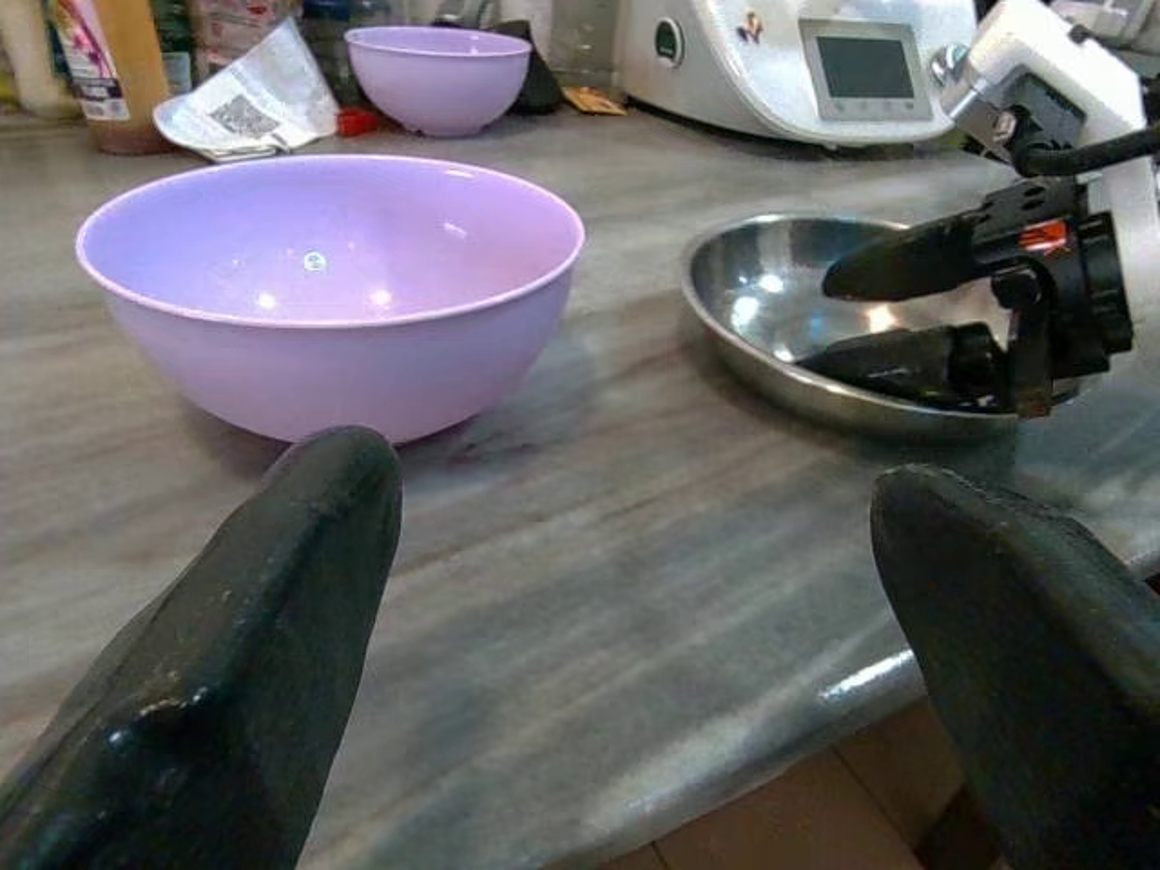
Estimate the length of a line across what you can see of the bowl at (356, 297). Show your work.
True size ≈ 11.4 cm
Edge pixels: (103, 294), (565, 301)
Size in pixels = √((565 − 103)² + (301 − 294)²) = 462 px
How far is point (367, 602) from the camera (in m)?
0.09
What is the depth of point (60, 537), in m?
0.19
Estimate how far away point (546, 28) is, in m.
0.67
